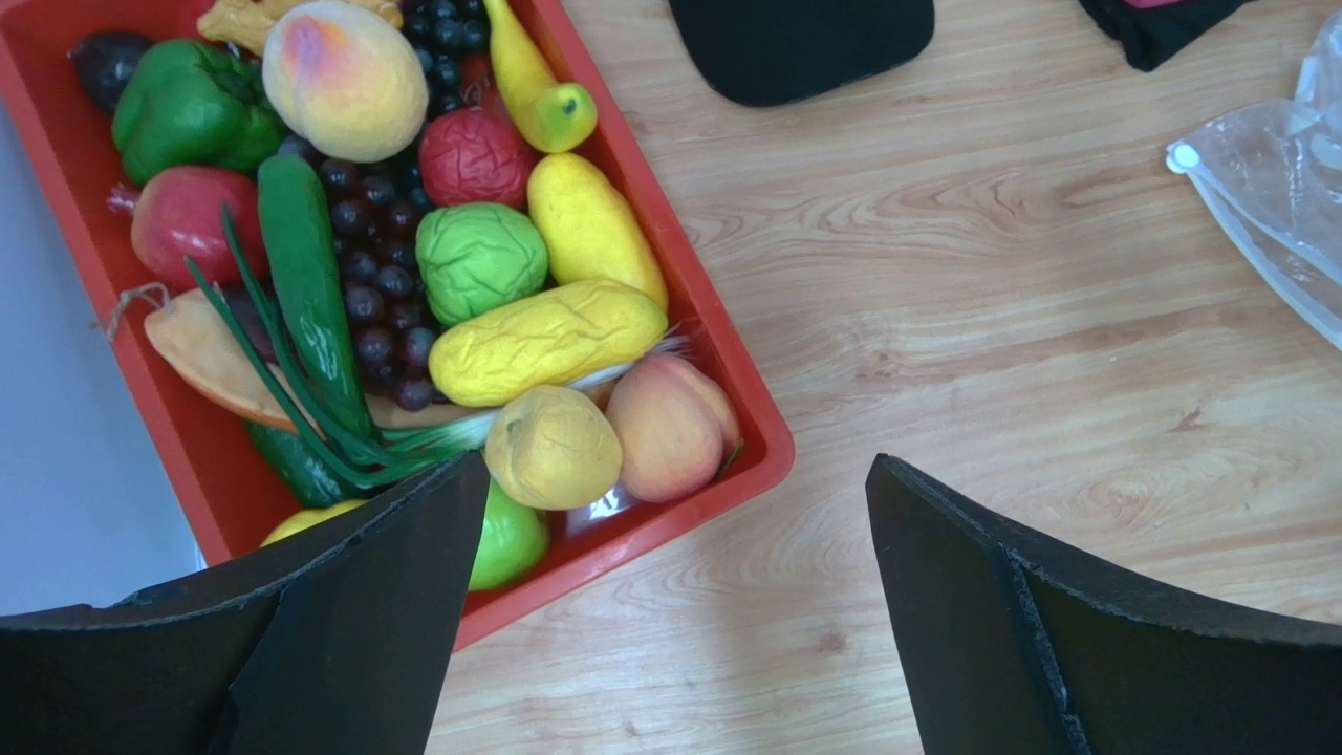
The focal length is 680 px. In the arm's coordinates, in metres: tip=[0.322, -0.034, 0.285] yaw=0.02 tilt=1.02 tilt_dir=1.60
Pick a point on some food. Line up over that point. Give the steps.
Food: at (543, 339)
Spot straight below the gripper: (687, 478)
Gap right in the image ≈ -0.071 m
Gap up in the image ≈ 0.066 m
Image right, in the arm's axes = (cos(yaw), sin(yaw)) = (cos(0.02), sin(0.02)) = (1.000, 0.020)
Image up, in the arm's axes = (-sin(yaw), cos(yaw)) = (-0.020, 1.000)
Move = gap right × image right + gap up × image up = -0.071 × (1.000, 0.020) + 0.066 × (-0.020, 1.000) = (-0.072, 0.065) m
Target = tip + move = (0.322, -0.034) + (-0.072, 0.065) = (0.250, 0.031) m
Length of the move = √((-0.072)² + 0.065²) = 0.097 m
Already lined up (within 0.02 m)? 0.097 ≥ 0.02, so no
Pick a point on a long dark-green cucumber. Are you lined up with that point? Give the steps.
Long dark-green cucumber: at (307, 267)
Spot straight below the gripper: (687, 478)
Gap right in the image ≈ -0.184 m
Gap up in the image ≈ 0.099 m
Image right, in the arm's axes = (cos(yaw), sin(yaw)) = (cos(0.02), sin(0.02)) = (1.000, 0.020)
Image up, in the arm's axes = (-sin(yaw), cos(yaw)) = (-0.020, 1.000)
Move = gap right × image right + gap up × image up = -0.184 × (1.000, 0.020) + 0.099 × (-0.020, 1.000) = (-0.186, 0.095) m
Target = tip + move = (0.322, -0.034) + (-0.186, 0.095) = (0.136, 0.061) m
Length of the move = √((-0.186)² + 0.095²) = 0.209 m
Lined up (within 0.02 m)? 0.209 ≥ 0.02, so no
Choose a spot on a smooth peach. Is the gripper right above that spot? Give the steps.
Smooth peach: at (670, 425)
Spot straight below the gripper: (687, 478)
Gap right in the image ≈ -0.008 m
Gap up in the image ≈ 0.027 m
Image right, in the arm's axes = (cos(yaw), sin(yaw)) = (cos(0.02), sin(0.02)) = (1.000, 0.020)
Image up, in the arm's axes = (-sin(yaw), cos(yaw)) = (-0.020, 1.000)
Move = gap right × image right + gap up × image up = -0.008 × (1.000, 0.020) + 0.027 × (-0.020, 1.000) = (-0.009, 0.027) m
Target = tip + move = (0.322, -0.034) + (-0.009, 0.027) = (0.313, -0.007) m
Length of the move = √((-0.009)² + 0.027²) = 0.028 m
Lined up (within 0.02 m)? 0.028 ≥ 0.02, so no
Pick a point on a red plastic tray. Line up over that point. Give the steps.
Red plastic tray: at (754, 472)
Spot straight below the gripper: (687, 478)
Gap right in the image ≈ 0.034 m
Gap up in the image ≈ 0.003 m
Image right, in the arm's axes = (cos(yaw), sin(yaw)) = (cos(0.02), sin(0.02)) = (1.000, 0.020)
Image up, in the arm's axes = (-sin(yaw), cos(yaw)) = (-0.020, 1.000)
Move = gap right × image right + gap up × image up = 0.034 × (1.000, 0.020) + 0.003 × (-0.020, 1.000) = (0.034, 0.004) m
Target = tip + move = (0.322, -0.034) + (0.034, 0.004) = (0.356, -0.030) m
Length of the move = √(0.034² + 0.004²) = 0.034 m
Already lined up (within 0.02 m)? 0.034 ≥ 0.02, so no
